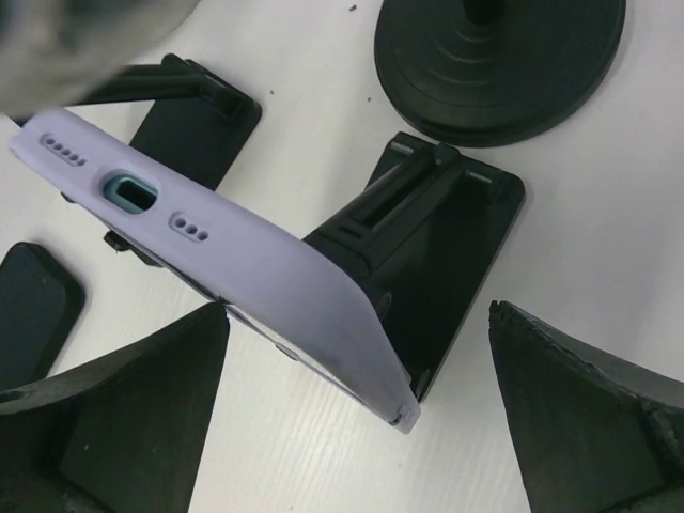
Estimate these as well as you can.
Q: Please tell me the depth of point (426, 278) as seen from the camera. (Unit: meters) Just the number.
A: 0.207
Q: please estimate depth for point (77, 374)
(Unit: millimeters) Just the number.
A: 91
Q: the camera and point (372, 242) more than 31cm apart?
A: No
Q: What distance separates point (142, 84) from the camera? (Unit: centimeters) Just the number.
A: 22.6
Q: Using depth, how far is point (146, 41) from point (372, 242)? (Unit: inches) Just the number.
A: 10.1
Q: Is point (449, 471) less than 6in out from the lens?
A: No
